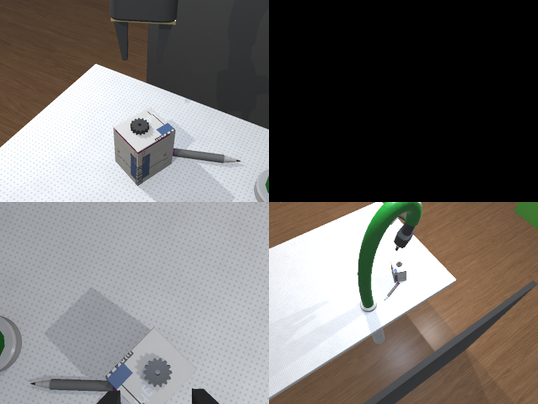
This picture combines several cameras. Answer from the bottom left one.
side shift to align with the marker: Left: 11.5cm.
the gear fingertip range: 13.3cm.
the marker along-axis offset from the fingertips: 20.8cm.
